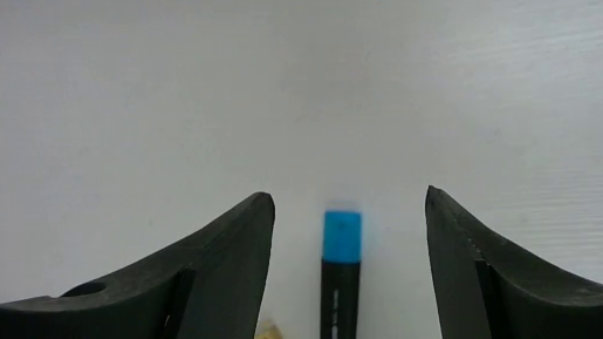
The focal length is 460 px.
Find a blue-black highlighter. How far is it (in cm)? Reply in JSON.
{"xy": [341, 257], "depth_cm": 30.3}
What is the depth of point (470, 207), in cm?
30.4
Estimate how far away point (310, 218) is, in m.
0.325
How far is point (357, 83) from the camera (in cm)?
32.0
